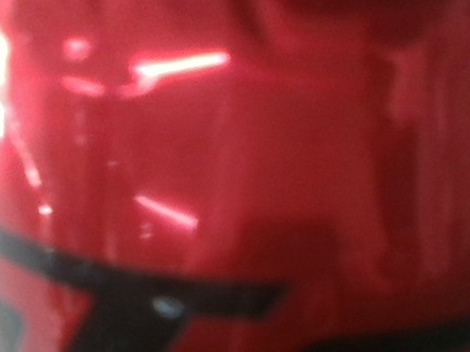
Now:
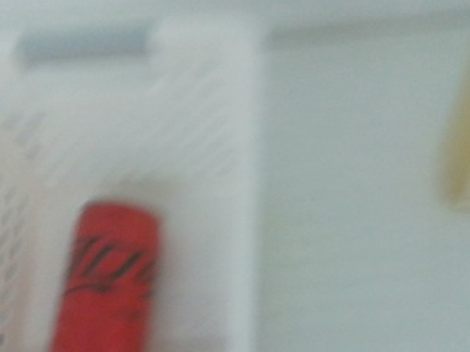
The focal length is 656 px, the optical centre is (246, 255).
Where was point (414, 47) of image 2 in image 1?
out of view
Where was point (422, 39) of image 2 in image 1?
out of view
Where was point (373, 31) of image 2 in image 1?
out of view
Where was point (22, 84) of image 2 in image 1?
out of view
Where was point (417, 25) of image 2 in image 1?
out of view
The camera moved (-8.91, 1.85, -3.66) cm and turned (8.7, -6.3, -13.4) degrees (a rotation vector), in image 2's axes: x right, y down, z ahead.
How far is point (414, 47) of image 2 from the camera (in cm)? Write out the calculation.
Same point in image 1: out of view, so can't triangulate
Depth by eye ≈ 46.3 cm
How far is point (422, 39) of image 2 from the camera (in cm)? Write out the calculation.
Same point in image 1: out of view, so can't triangulate
Depth by eye ≈ 46.4 cm
